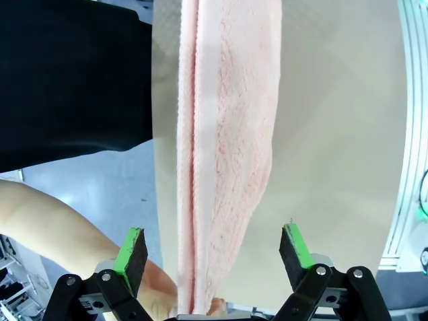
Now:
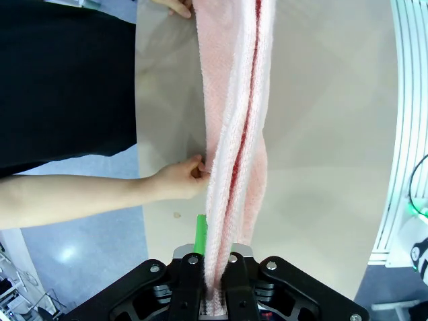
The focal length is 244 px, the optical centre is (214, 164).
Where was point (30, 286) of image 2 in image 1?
[40, 289]
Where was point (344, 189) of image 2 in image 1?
[355, 194]
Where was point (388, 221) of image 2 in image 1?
[399, 226]
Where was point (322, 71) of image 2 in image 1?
[333, 80]
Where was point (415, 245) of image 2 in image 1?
[425, 250]
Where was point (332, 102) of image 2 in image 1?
[344, 110]
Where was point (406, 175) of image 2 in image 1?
[416, 179]
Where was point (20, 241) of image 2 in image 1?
hidden
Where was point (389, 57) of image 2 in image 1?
[398, 65]
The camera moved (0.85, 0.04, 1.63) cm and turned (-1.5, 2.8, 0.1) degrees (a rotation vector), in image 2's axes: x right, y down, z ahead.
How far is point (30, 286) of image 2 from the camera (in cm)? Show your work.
Match in image 1: (40, 289)
Lens distortion: too large to triangulate
Depth ~ 288.7 cm
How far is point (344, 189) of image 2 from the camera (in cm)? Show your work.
Match in image 1: (355, 194)
Lens distortion: too large to triangulate
Depth ~ 47.5 cm
